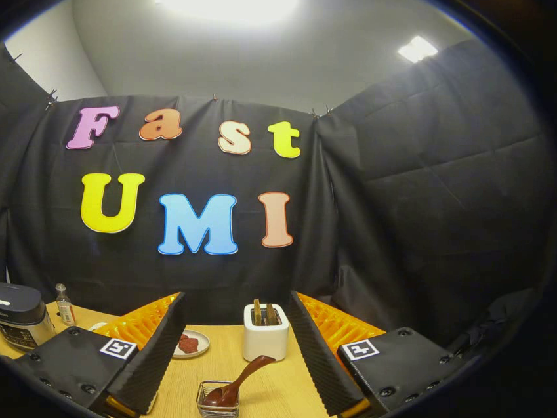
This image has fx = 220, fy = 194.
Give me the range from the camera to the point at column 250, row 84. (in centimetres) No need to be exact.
Somewhere near 225cm.
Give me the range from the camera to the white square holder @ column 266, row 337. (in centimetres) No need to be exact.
Somewhere near 46cm.
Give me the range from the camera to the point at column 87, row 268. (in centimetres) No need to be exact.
Somewhere near 65cm.
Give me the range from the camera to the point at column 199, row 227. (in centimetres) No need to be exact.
Somewhere near 91cm.
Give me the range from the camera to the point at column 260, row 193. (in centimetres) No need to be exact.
Somewhere near 107cm.
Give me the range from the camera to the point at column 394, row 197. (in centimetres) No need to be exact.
Somewhere near 82cm.
